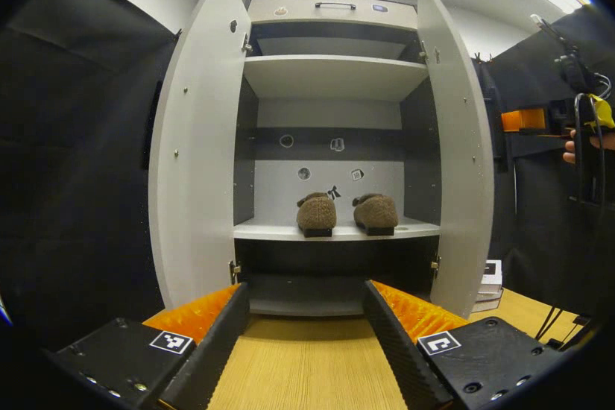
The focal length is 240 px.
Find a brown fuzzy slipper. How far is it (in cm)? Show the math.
Pixel: (318, 209)
Edges: (297, 214), (335, 214)
Size in the image = 335 − 297 = 38 px
True size ≈ 7.4 cm
Distance = focal length × true size / size in the image = 240 × 7.4 / 38 = 46.7 cm
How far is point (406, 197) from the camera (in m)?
0.72
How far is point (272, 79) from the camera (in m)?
0.64
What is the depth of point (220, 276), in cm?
39.6
